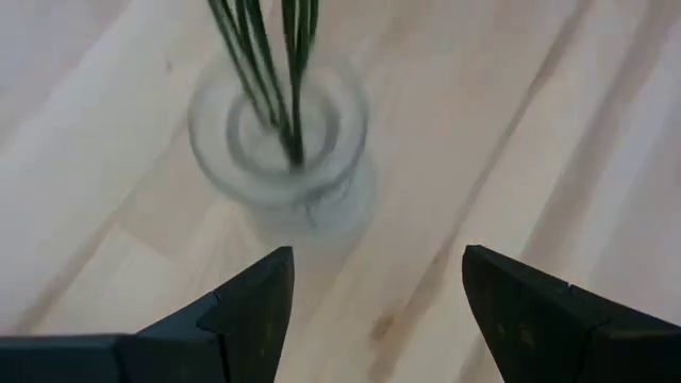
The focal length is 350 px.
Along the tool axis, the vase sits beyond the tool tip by 7.8 cm.
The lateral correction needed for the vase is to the left.
